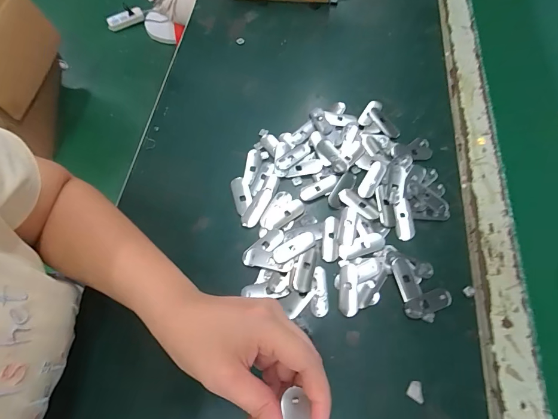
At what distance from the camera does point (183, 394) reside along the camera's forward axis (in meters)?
0.30

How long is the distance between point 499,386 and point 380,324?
0.370 ft

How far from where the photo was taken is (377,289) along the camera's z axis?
0.34 meters

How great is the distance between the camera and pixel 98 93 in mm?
1344

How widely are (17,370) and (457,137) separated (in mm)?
492

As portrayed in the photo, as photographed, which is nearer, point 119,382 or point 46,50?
point 119,382

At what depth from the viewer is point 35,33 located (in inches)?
45.86

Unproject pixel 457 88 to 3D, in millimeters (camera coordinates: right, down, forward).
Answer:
(248, -168, 461)

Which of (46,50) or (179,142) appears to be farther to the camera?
(46,50)

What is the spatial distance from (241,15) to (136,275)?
45.3cm

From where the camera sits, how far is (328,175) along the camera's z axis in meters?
0.40

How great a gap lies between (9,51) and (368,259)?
1460mm

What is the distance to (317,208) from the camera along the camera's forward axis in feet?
1.26

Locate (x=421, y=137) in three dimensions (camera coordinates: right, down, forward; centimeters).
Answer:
(18.0, -9.0, 42.1)

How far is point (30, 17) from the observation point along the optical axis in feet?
3.72

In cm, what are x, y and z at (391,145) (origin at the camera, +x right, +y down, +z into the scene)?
(14.0, -7.9, 41.4)

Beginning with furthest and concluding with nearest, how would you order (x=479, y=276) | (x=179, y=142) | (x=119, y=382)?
(x=179, y=142) → (x=479, y=276) → (x=119, y=382)

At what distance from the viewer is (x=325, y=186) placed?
1.293 ft

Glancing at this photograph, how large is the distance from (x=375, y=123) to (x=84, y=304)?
15.29 inches

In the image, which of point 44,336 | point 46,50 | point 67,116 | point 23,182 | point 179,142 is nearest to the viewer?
point 44,336

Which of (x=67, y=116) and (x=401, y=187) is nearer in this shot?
(x=401, y=187)

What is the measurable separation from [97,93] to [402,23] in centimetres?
125.6

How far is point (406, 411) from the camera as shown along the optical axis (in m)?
0.29
